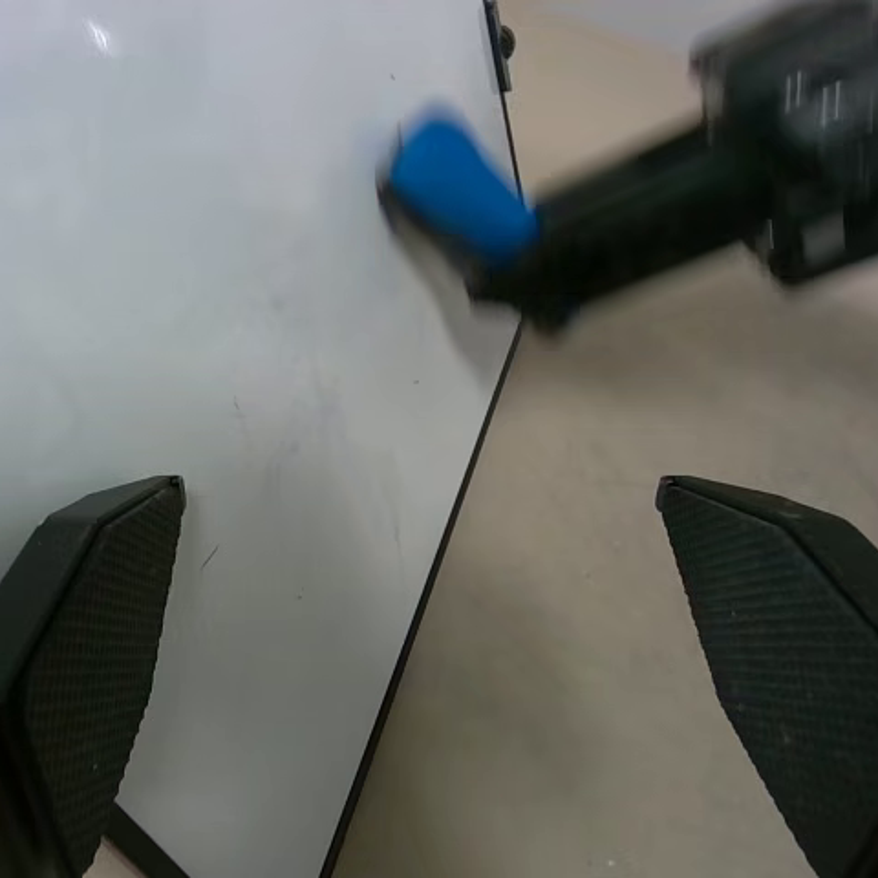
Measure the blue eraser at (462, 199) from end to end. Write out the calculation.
Physical size ~ 3.9 cm
Opposite edges: (405, 132), (513, 258)
Size in the image = sqrt((513 - 405)**2 + (258 - 132)**2) = 166 px
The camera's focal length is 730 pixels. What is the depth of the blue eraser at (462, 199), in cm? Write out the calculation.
Distance = focal length * physical size / size in the image = 730 * 3.9 / 166 = 17.2 cm
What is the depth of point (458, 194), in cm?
16.6
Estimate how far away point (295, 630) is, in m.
0.130
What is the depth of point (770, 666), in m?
0.077
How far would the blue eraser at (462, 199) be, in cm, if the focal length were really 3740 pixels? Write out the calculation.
Distance = focal length * physical size / size in the image = 3740 * 3.9 / 166 = 87.9 cm
